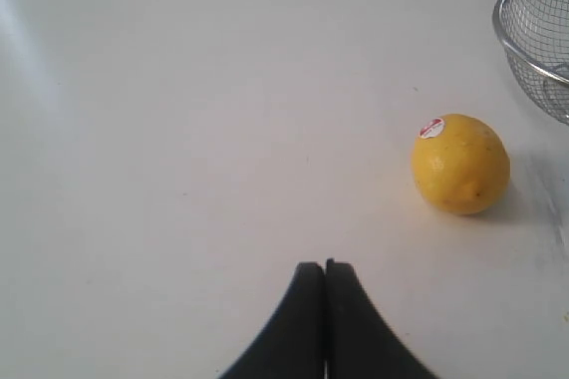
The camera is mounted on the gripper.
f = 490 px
**Question:** In an image editor, if I drag the gripper horizontally until it overlaps the lemon, which direction, left or right, do I drag?
**Answer:** right

**Question:** Which of right or left would make the claim 'the lemon isn't on the gripper's ___' a lie, judging by the camera view?
**Answer:** right

